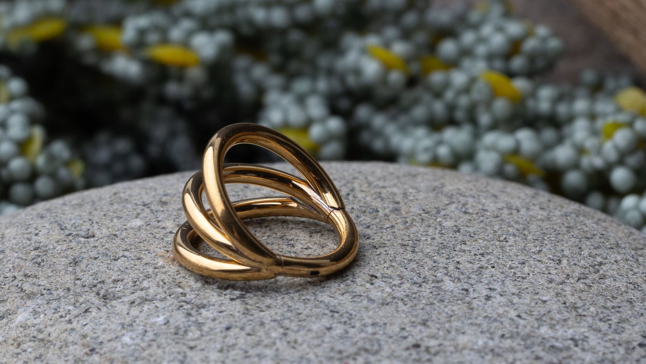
[INFO] the triple-band hoop ring @ [234, 213] width (real): 0.010 meters
[INFO] closer to viewer the yellow leaf @ [38, 30] vs the triple-band hoop ring @ [234, 213]: The triple-band hoop ring
